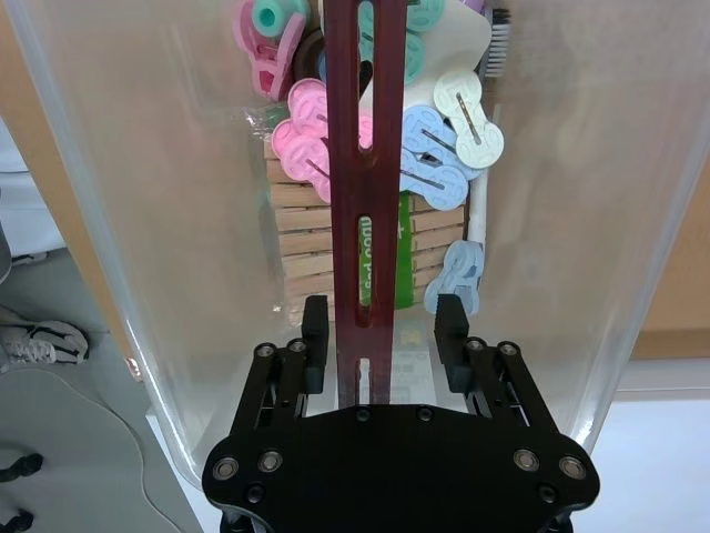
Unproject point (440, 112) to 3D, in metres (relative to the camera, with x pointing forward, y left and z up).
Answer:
(0.227, -0.046, 0.081)

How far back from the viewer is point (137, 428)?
4.064ft

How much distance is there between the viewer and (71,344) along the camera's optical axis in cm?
105.2

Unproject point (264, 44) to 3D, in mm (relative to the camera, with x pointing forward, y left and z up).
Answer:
(234, 48, 120)

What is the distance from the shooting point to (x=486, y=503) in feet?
0.320

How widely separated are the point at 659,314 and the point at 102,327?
1.121 m

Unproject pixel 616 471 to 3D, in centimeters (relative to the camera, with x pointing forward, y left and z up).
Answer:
(37.0, -22.6, -17.5)

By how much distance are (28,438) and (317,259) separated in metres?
1.471

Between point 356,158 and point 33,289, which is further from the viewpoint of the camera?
point 33,289

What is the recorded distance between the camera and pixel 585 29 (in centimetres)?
22.8

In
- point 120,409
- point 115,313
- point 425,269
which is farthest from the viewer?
point 120,409

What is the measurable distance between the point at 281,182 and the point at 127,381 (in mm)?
1108

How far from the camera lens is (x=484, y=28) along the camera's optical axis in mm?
215

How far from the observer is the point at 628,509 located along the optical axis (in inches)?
15.41

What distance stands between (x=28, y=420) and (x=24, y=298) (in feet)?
1.496

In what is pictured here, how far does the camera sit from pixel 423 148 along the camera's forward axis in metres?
0.236

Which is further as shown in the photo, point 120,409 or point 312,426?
point 120,409

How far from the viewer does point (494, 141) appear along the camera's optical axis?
225mm

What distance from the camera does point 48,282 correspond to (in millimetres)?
996

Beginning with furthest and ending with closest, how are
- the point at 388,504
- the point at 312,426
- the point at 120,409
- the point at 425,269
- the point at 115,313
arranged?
the point at 120,409, the point at 115,313, the point at 425,269, the point at 312,426, the point at 388,504

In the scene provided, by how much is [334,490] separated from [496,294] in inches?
10.12

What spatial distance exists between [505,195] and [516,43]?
0.298 feet

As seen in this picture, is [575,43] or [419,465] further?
[575,43]
